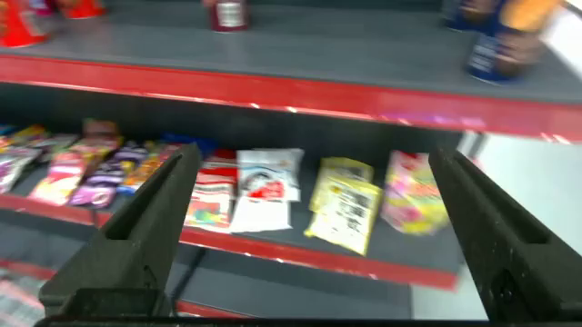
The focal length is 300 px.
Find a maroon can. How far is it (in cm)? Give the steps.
Location: (225, 23)
Endpoints: (210, 15), (247, 15)
Size in the image = 247 - 210 = 37 px
Physical size ≈ 5.8 cm
Depth = focal length × physical size / size in the image = 300 × 5.8 / 37 = 47.0 cm
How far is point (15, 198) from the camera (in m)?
0.79
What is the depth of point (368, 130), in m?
0.77
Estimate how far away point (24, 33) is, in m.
0.44
